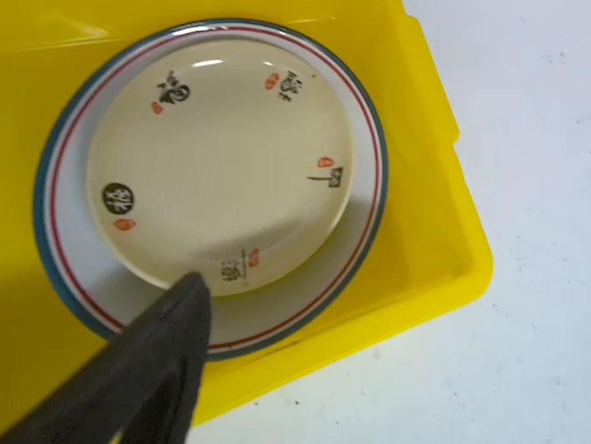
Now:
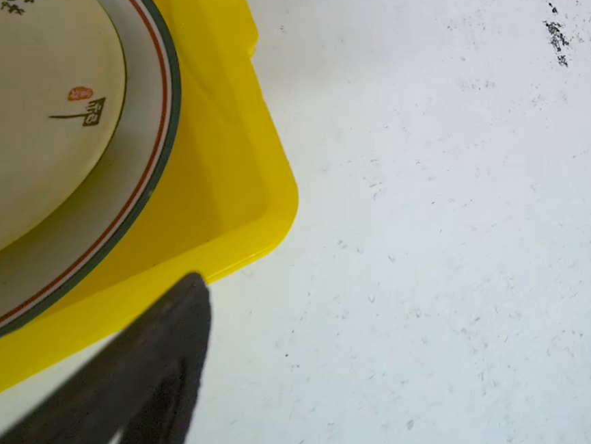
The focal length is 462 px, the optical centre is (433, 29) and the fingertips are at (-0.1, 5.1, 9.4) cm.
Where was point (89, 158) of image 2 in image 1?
[337, 211]
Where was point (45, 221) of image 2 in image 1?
[307, 255]
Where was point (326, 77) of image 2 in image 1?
[478, 161]
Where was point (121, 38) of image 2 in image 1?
[351, 124]
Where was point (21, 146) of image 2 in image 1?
[292, 198]
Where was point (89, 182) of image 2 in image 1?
[336, 230]
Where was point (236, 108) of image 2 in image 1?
[447, 186]
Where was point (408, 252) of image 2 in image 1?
[548, 323]
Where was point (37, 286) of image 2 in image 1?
[305, 303]
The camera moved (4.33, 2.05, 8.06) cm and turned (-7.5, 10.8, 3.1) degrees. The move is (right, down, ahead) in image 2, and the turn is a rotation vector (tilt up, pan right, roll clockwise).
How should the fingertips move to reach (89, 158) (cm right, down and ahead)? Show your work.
Match in image 1: (337, 211)
Lens distortion: small
With the camera's turn undone = (337, 211) rotated by (7.5, -10.8, -3.1) degrees = (256, 159)
Shift in x = 256 − 89 = 167 px
Pixels from centre = 256 − 433 = -177 px
Depth = (focal length × move right − pixels from centre × move ahead) ÷ shift = (462 × 4.33 − (-177) × 8.06) ÷ 167 = (2000.46 − (-1426.62)) ÷ 167 = 3427.08 ÷ 167 = 20.5 cm
Right of the camera ≈ -15.3 cm
Down from the camera ≈ 5.4 cm
Offset = (right, down, depth) − fingertips = (-15.3, 5.4, 20.5) − (-0.1, 5.1, 9.4) = (-15.2, 0.3, 11.1) cm
Is that point where the fingertips would close? no
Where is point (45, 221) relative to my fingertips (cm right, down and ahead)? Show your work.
Match in image 1: (307, 255)
Lens distortion: small
With the camera's turn undone = (307, 255) rotated by (7.5, -10.8, -3.1) degrees = (229, 205)
Shift in x = 229 − 45 = 184 px
Pixels from centre = 229 − 433 = -204 px
Depth = (focal length × move right − pixels from centre × move ahead) ÷ shift = (462 × 4.33 − (-204) × 8.06) ÷ 184 = (2000.46 − (-1644.24)) ÷ 184 = 3644.7 ÷ 184 = 19.8 cm
Right of the camera ≈ -16.7 cm
Down from the camera ≈ 7.7 cm
Offset = (right, down, depth) − fingertips = (-16.7, 7.7, 19.8) − (-0.1, 5.1, 9.4) = (-16.6, 2.6, 10.4) cm
Is that point where the fingertips would close? no
